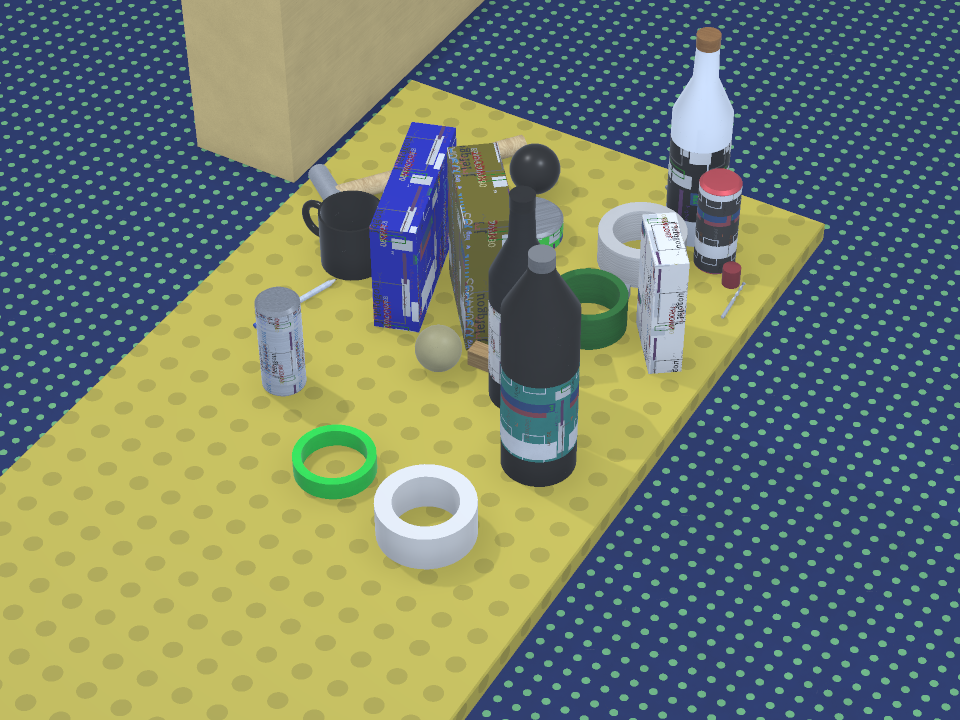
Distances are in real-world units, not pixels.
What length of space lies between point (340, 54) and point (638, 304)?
4.535 feet

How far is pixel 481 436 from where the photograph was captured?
2634 mm

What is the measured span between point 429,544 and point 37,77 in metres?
2.068

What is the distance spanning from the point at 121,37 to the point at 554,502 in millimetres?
2080

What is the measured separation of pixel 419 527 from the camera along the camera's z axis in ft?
8.080

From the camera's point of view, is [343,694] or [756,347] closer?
[343,694]

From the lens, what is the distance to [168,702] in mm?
2348

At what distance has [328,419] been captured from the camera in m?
2.656

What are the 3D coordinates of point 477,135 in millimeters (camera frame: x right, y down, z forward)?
(-3, -304, 3059)

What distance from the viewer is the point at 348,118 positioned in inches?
160.62

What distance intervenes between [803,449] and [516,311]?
3.899ft

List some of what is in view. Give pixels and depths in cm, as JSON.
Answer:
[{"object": "block", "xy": [478, 356], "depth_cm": 270.4}, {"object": "can", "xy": [280, 341], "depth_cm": 262.0}]

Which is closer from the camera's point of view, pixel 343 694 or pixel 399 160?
pixel 343 694

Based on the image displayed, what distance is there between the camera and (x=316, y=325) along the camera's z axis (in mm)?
2777

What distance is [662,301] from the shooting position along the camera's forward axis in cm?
263.2

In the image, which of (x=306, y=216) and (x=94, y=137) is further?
(x=94, y=137)

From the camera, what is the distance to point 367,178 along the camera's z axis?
2.950 meters

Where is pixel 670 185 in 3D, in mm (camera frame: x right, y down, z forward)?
(240, -220, 2848)
